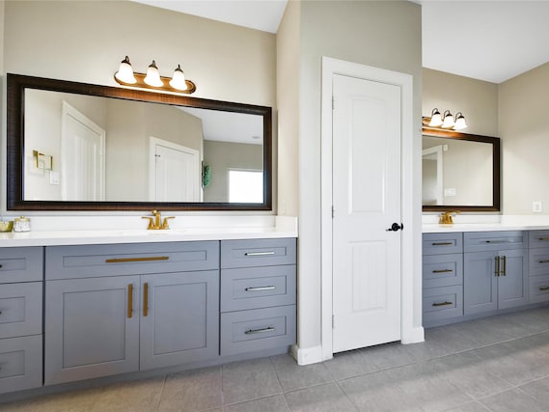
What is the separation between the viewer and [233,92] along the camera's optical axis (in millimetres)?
2289

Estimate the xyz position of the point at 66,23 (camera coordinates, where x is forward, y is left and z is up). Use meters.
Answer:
(1.93, 1.51, 1.32)

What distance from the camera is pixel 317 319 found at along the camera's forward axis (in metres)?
1.82

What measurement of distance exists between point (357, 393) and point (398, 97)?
202cm

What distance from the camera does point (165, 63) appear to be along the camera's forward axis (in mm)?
2138

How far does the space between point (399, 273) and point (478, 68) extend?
2692 millimetres

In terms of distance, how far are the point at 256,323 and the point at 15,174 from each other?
1.91 m

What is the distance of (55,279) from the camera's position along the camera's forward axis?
1426mm

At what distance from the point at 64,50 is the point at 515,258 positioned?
169 inches

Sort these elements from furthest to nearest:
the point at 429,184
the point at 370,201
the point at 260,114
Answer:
1. the point at 429,184
2. the point at 260,114
3. the point at 370,201

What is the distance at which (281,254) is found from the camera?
5.93ft

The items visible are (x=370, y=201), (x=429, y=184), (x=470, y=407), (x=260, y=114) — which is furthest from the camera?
(x=429, y=184)

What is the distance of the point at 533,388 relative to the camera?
4.94 feet

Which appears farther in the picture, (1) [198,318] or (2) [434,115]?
(2) [434,115]

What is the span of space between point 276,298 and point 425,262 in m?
1.36

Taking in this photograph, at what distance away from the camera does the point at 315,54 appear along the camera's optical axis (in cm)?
181

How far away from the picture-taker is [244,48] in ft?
7.58

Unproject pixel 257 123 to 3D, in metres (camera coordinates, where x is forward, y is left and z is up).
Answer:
(2.33, 0.15, 0.72)

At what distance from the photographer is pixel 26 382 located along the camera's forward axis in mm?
1394

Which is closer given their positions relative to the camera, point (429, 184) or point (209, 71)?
point (209, 71)

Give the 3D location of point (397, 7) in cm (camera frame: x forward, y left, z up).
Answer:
(202, -95, 153)

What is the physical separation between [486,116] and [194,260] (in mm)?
3848

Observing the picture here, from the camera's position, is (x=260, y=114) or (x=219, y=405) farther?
(x=260, y=114)
